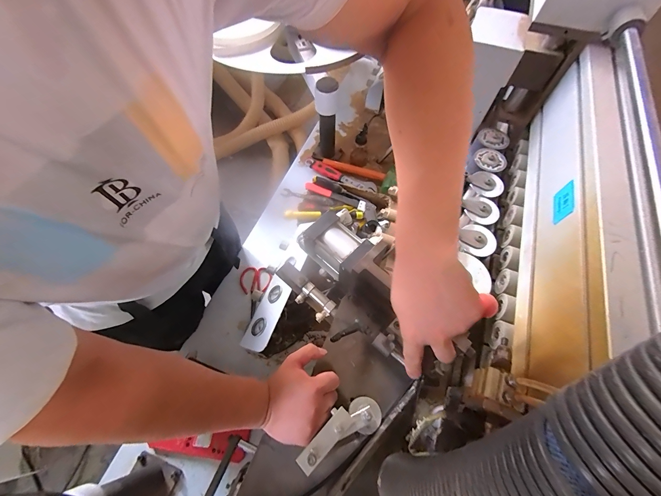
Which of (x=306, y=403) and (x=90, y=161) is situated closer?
(x=90, y=161)

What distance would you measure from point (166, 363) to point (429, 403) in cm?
40.4

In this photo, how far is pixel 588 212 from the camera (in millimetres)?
341

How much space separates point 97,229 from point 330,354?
1.242 feet

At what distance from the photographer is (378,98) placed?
1.218 metres

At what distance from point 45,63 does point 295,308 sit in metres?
0.731

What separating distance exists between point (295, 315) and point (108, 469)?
20.58 inches

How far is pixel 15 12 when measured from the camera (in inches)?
5.56

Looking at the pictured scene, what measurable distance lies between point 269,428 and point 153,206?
0.351 meters

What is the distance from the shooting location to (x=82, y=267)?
239 millimetres

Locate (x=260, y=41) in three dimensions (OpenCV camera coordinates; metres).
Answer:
(-0.221, -0.650, 0.877)

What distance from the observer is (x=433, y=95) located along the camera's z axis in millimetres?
271

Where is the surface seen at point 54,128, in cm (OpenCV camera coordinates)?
(-17.2, -7.5, 17.4)

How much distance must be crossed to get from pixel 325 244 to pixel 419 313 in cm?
24.6

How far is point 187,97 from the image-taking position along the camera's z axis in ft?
0.817

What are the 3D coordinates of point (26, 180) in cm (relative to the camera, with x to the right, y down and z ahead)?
(-18.7, -4.1, 17.2)

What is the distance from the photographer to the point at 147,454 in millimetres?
671

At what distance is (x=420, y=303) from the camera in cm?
30.3

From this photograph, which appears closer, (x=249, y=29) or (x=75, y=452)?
(x=249, y=29)

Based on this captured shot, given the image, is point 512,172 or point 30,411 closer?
point 30,411

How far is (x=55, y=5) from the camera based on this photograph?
15.0 centimetres

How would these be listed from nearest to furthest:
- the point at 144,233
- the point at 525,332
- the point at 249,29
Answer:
the point at 144,233 → the point at 525,332 → the point at 249,29

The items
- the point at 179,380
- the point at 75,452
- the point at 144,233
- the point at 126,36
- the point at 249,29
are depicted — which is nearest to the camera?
the point at 126,36
